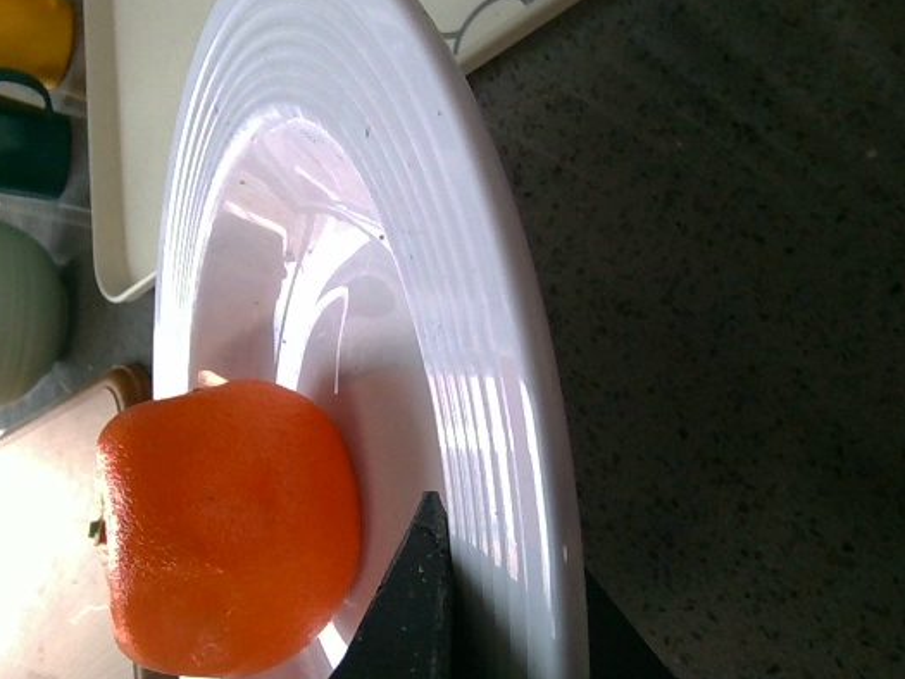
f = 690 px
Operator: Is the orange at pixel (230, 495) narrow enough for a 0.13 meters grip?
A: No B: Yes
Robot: B
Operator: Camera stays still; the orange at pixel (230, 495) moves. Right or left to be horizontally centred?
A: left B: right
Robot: B
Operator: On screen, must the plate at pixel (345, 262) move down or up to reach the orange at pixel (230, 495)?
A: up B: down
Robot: B
